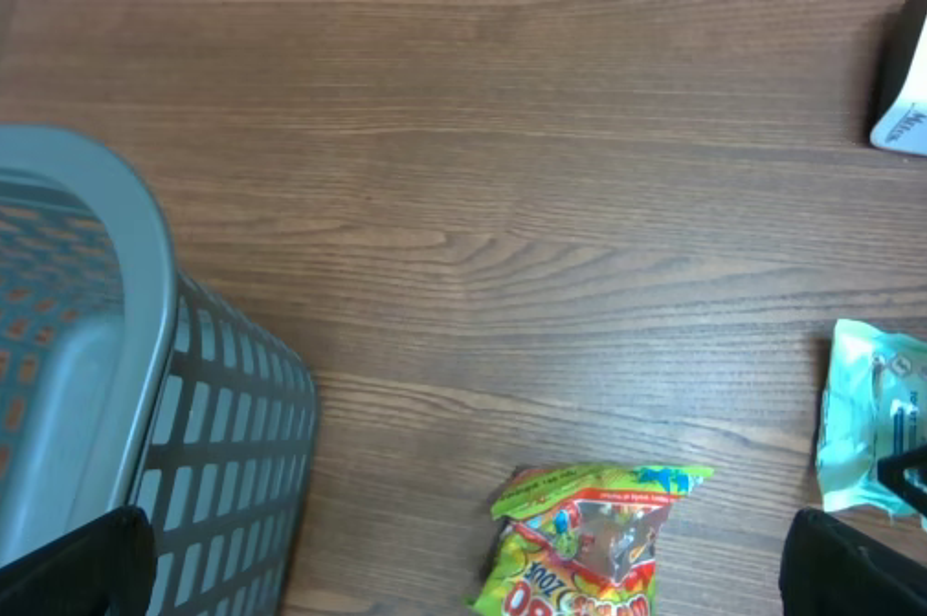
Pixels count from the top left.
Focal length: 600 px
Relative to the gripper, the crinkled mint-green plastic wipes packet at pixel (887, 393) is on the right.
To be level with the crinkled mint-green plastic wipes packet at pixel (887, 393), the gripper must still advance 26.6 centimeters.
